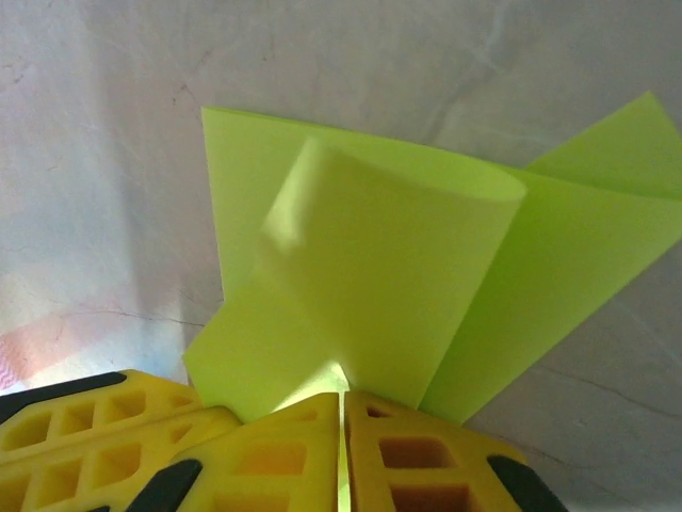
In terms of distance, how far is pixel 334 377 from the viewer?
0.293 feet

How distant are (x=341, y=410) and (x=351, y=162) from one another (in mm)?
50

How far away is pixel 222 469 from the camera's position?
62mm

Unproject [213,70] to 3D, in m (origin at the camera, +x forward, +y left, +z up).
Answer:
(0.080, 0.023, 0.036)

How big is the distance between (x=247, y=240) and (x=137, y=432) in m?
0.060

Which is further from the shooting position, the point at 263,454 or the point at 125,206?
the point at 125,206

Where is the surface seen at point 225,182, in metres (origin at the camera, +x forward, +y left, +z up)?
(0.088, 0.023, 0.016)

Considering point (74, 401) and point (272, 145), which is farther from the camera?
point (74, 401)

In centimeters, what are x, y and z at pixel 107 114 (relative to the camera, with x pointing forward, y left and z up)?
(10.7, 5.9, 3.7)

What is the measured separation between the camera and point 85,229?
5.49 inches

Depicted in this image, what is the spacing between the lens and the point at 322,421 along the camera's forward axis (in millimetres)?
75

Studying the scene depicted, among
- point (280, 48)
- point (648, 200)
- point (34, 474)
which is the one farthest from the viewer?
point (34, 474)

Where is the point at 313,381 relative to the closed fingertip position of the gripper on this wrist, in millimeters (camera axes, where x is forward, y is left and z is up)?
(1, 7, 7)

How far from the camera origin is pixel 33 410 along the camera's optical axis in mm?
115

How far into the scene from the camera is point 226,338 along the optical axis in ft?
0.349

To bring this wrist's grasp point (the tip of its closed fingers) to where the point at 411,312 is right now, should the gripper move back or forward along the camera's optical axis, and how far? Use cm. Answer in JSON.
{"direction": "back", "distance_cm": 2.2}

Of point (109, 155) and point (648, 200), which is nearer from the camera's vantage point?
point (648, 200)

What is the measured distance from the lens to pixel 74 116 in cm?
11.7

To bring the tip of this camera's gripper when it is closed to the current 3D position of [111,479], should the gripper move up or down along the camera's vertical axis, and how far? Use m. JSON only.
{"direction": "down", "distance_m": 0.018}

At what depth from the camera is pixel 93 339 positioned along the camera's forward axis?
0.575 ft

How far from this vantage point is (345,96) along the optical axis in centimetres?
6.6

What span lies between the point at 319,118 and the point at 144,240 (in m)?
0.074

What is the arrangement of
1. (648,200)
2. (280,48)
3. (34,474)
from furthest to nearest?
(34,474), (280,48), (648,200)

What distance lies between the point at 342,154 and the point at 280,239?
0.92 inches

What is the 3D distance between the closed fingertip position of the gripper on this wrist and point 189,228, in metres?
0.058

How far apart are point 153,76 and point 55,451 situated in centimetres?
9.3
